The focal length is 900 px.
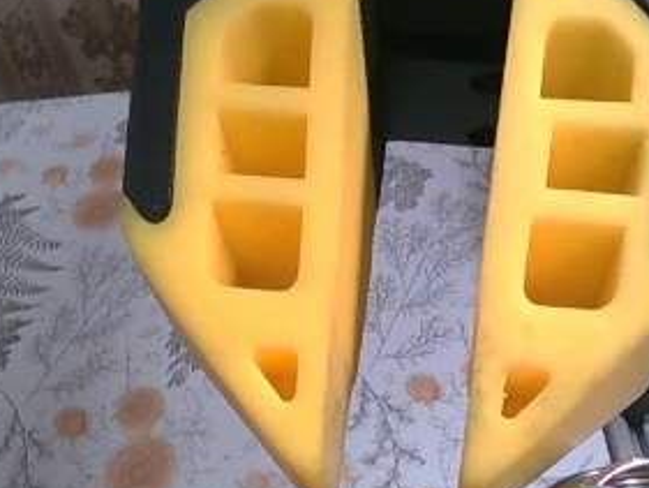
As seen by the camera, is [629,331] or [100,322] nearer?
[629,331]

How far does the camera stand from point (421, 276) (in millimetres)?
574

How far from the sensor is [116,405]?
1.755 feet

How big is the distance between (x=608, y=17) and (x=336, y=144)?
0.117ft

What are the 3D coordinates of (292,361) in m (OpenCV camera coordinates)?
(-0.003, 0.014, 0.104)

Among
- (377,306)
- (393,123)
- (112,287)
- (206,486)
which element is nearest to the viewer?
(393,123)

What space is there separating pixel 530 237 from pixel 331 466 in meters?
0.035

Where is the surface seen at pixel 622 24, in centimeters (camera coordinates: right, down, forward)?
(3.5, -2.6, 10.4)

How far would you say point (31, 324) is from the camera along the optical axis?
586mm

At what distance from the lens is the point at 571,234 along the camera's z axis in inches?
4.00

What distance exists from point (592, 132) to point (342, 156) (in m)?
0.029

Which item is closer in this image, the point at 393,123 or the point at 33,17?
the point at 393,123

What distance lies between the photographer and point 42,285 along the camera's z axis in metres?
0.609

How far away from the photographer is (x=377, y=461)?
1.602ft

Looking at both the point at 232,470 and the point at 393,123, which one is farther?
the point at 232,470

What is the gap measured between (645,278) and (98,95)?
0.694 metres

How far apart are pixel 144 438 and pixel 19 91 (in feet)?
1.407

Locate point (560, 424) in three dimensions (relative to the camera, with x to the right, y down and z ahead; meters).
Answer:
(0.026, 0.020, 0.098)

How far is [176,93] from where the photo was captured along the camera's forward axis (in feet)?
0.362

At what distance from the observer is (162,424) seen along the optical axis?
20.60 inches

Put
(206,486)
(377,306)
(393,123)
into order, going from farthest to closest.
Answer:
(377,306) > (206,486) > (393,123)

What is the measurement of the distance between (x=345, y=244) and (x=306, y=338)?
14 millimetres

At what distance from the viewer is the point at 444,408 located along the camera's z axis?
50.6cm
